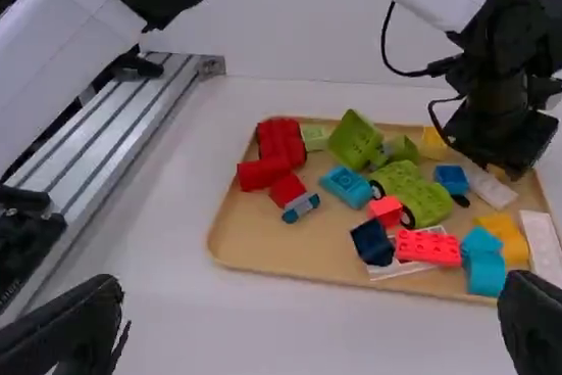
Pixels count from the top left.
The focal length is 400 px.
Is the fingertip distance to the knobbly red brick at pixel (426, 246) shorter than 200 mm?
no

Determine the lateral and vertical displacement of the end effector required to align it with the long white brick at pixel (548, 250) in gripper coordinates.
24.4 cm right, 20.2 cm down.

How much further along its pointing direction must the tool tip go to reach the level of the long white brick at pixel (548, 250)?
Approx. 25.4 cm.

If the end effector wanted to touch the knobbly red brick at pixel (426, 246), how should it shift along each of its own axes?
11.6 cm right, 19.2 cm down, 24.9 cm forward.

